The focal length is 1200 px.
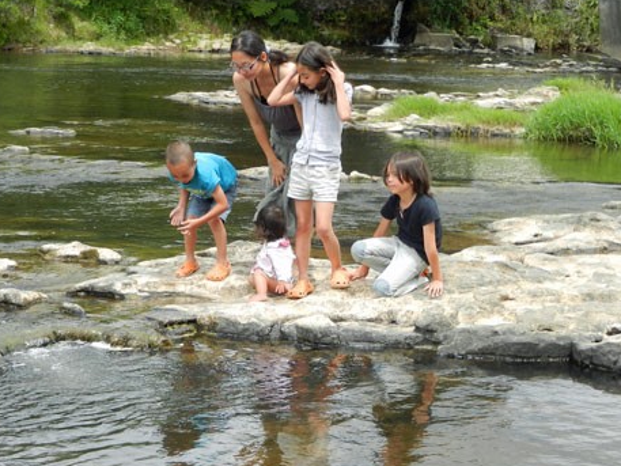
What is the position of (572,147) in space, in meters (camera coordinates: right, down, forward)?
(3.51, -1.15, 15.94)

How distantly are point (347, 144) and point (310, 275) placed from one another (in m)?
8.32

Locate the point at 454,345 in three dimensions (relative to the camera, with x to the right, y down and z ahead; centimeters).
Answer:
(76, 60, 633)

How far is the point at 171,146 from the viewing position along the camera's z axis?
685 cm

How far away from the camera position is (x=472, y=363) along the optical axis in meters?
6.25

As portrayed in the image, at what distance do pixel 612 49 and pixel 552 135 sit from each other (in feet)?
40.0

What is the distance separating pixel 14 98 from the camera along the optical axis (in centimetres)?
1964

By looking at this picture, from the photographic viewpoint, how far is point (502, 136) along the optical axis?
16.9 meters

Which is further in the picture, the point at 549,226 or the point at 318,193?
the point at 549,226

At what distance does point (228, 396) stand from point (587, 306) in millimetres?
2141

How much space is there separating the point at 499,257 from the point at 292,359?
229 centimetres

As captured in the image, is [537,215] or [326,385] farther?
[537,215]

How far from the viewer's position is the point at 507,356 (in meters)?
6.30

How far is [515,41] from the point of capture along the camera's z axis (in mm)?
37232

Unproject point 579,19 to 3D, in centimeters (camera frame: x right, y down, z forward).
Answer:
(883, -700, 3906)

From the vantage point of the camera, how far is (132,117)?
58.8 ft

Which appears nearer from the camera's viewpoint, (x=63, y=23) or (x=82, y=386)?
(x=82, y=386)

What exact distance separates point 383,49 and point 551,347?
3029cm

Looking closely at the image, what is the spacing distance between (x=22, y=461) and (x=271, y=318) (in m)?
2.00

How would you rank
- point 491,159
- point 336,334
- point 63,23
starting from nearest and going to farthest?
1. point 336,334
2. point 491,159
3. point 63,23

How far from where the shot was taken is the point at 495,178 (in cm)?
1295

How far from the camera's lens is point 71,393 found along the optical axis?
569 cm

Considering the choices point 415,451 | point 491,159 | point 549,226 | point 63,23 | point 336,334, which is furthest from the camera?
point 63,23
